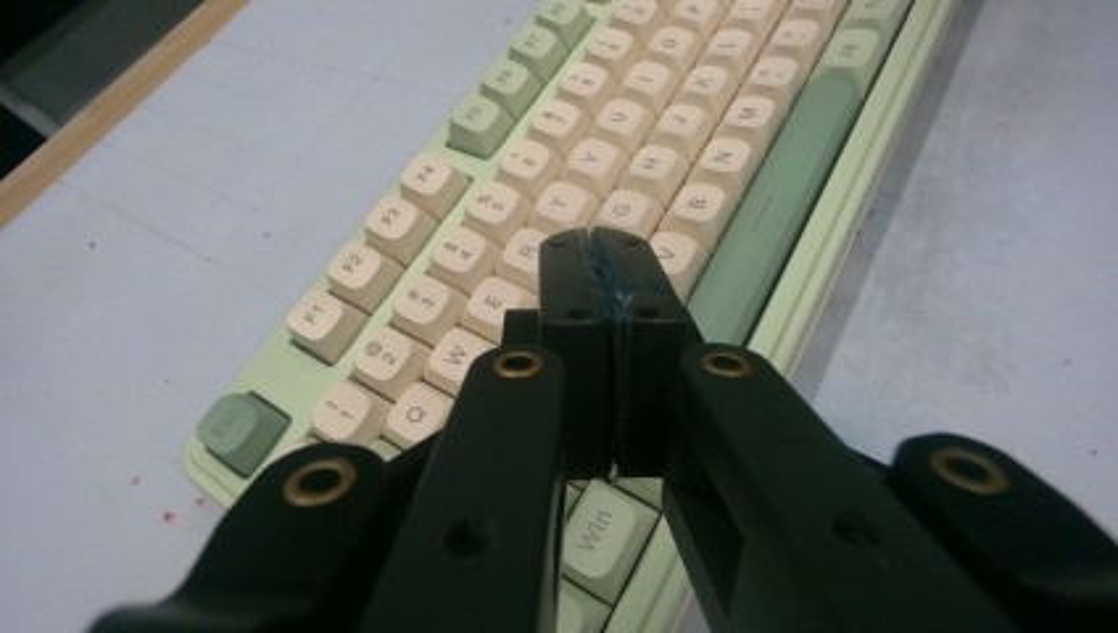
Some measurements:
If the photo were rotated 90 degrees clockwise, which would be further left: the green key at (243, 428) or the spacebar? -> The green key.
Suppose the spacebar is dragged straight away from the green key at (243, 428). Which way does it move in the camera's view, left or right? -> Right.
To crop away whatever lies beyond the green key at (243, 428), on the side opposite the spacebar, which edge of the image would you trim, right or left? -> Left.
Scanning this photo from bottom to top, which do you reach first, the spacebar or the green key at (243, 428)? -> The green key.
